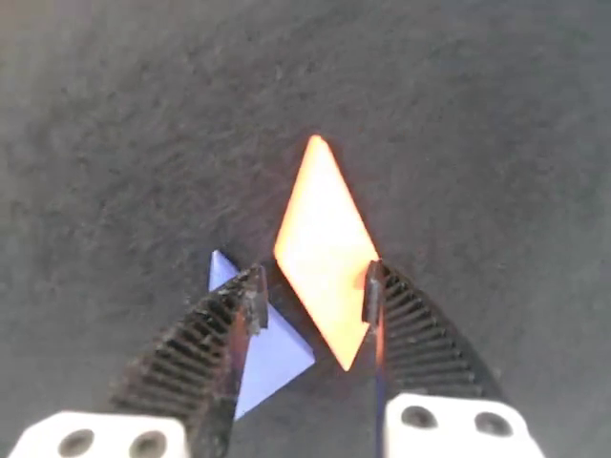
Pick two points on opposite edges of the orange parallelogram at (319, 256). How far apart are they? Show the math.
Real size ≈ 2.7 cm
Opposite edges: (283, 273), (369, 235)
Apparent size = √((369 − 283)² + (273 − 235)²) = 94 px
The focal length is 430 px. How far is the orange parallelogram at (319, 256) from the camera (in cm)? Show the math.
Depth = focal length × real size / apparent size = 430 × 2.7 / 94 = 12.4 cm
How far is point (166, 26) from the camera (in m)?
0.097
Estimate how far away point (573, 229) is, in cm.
14.6
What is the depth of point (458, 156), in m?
0.126
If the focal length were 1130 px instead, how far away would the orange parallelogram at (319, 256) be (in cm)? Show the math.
Depth = focal length × real size / apparent size = 1130 × 2.7 / 94 = 32.5 cm
